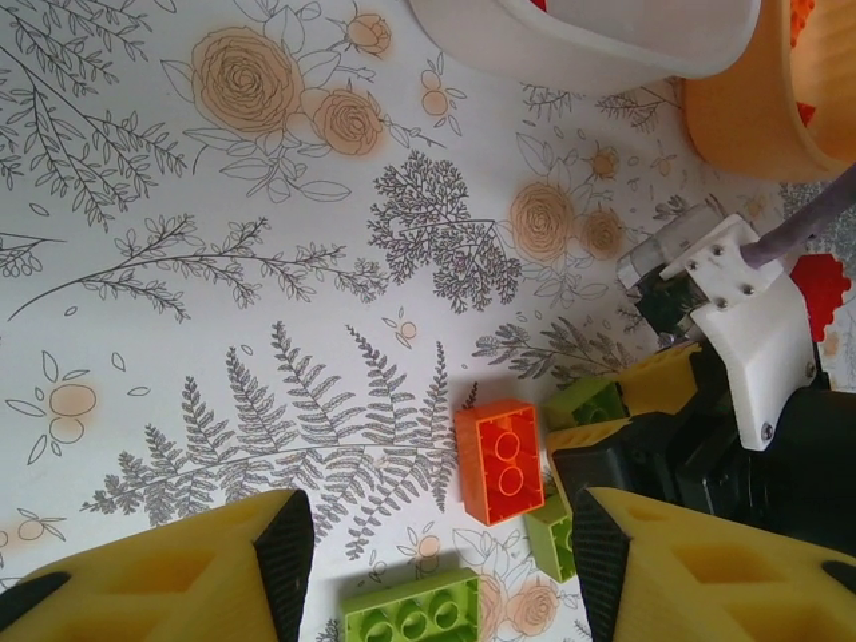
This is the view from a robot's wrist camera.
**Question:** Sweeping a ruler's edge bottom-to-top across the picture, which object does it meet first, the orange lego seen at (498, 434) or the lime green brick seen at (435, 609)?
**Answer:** the lime green brick

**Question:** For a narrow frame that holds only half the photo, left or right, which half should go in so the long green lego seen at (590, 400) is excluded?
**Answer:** left

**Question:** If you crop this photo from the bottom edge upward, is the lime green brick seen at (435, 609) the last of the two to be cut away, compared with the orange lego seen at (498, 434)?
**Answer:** no

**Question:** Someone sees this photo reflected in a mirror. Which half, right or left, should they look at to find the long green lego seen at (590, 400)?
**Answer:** left

